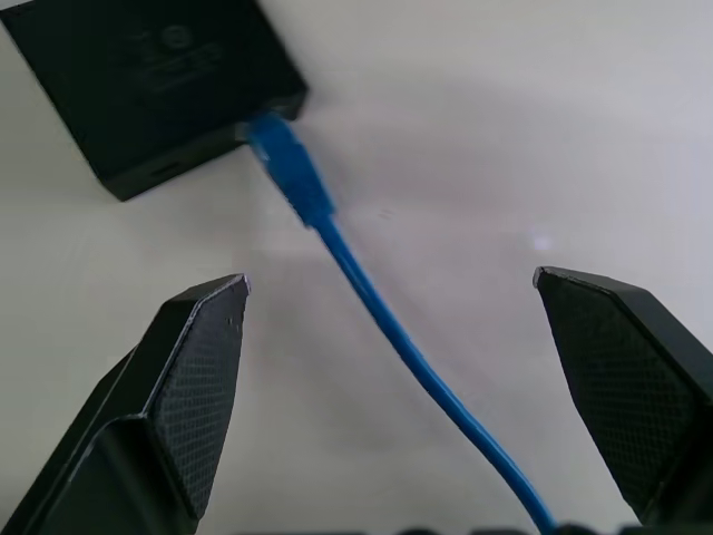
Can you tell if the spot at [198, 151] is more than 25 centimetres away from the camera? Nope
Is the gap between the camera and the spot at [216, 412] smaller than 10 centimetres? Yep
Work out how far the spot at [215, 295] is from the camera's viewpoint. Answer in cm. The camera is 8.1 centimetres from the spot at [215, 295].
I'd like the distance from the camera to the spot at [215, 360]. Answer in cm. It's about 8.0 centimetres away.
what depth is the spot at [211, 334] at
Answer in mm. About 78 millimetres from the camera.
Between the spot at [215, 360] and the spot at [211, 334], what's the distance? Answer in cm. Estimated: 0.5 centimetres.
